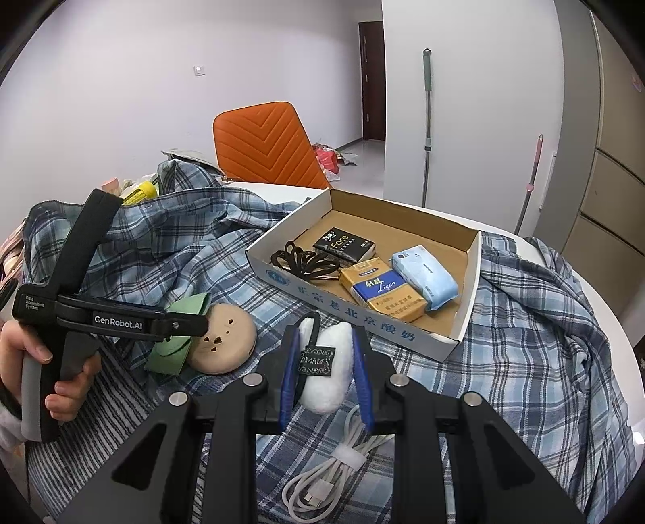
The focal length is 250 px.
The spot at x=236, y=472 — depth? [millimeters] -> 40 mm
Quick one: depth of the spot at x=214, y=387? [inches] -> 7.4 in
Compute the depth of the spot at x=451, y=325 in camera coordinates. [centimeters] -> 22.7 cm
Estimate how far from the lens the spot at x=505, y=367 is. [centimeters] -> 17.6 cm
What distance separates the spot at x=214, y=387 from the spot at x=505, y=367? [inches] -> 10.8 in
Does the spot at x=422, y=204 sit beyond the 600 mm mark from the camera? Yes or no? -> Yes
